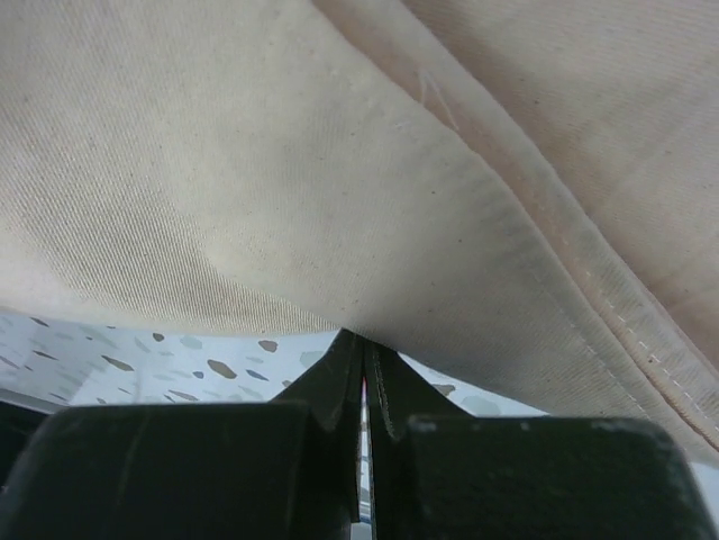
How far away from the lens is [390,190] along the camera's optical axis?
3.74 inches

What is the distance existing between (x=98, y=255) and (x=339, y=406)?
0.09 m

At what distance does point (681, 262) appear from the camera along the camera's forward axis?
0.10 m

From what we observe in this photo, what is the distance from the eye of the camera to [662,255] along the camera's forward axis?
10.2 centimetres

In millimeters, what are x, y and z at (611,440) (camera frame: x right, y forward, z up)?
(18, 32, -12)

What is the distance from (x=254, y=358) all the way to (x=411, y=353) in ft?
0.33

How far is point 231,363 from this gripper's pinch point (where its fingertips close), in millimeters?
96

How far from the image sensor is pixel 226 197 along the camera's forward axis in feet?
0.36

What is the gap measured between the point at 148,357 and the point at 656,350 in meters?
0.23

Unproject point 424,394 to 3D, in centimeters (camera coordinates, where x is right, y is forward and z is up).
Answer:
(1.1, 8.6, -2.3)

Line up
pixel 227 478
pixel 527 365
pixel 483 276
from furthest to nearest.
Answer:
pixel 527 365, pixel 483 276, pixel 227 478

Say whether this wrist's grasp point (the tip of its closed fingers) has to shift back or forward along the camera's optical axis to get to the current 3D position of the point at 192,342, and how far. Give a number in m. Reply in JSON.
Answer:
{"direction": "forward", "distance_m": 0.059}

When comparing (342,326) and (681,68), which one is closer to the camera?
(681,68)

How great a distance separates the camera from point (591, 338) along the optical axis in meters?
0.12

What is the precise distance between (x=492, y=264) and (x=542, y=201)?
0.059ft

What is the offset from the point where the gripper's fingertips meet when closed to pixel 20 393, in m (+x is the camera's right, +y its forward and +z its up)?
(-0.334, 0.272, -0.094)

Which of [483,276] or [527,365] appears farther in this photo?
[527,365]

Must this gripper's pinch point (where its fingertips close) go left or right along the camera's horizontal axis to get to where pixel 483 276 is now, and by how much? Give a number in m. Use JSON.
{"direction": "right", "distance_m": 0.029}

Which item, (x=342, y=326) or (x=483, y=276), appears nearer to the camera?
(x=483, y=276)

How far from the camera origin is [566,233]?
0.10 m

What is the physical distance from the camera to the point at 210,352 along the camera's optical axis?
0.21 m

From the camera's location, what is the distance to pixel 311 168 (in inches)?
3.78

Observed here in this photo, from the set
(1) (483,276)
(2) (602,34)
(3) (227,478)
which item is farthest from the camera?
(1) (483,276)

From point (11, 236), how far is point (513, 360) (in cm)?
14.6

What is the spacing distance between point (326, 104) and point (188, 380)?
0.21m

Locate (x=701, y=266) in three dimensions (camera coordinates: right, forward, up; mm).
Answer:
(76, 100, 3)

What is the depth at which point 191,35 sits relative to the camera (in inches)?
3.18
